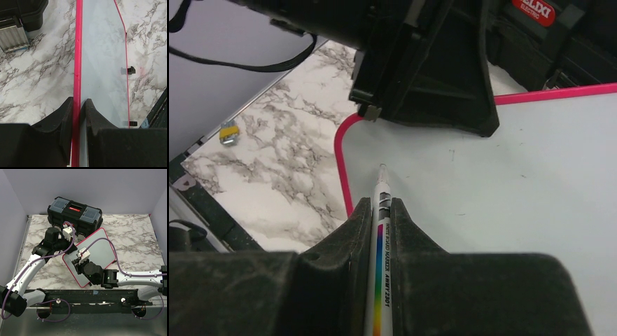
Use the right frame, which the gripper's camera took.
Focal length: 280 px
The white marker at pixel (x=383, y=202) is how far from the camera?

Around 139 mm.

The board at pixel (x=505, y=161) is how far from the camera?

Around 195 mm.

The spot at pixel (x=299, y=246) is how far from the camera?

Around 383 mm.

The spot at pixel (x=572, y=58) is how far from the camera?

Around 338 mm.

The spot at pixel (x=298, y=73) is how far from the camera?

Around 555 mm.

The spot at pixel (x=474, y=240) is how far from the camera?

Around 220 mm.

